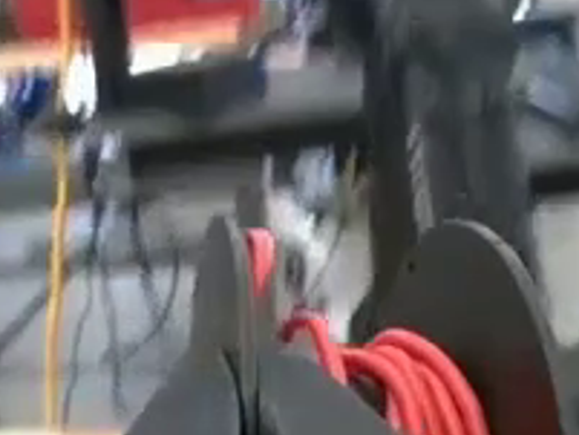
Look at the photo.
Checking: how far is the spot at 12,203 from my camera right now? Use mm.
I'd say 2237 millimeters.

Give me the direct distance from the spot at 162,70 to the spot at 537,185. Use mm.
approx 382 millimeters

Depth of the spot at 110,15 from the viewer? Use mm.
968 millimeters.

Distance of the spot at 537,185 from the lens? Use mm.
It's 944 millimeters away.

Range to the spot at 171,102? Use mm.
The depth is 936 millimeters.

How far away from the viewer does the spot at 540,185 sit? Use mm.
Close to 944 millimeters.

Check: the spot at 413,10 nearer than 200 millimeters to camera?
no

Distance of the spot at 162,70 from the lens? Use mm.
Close to 932 millimeters.

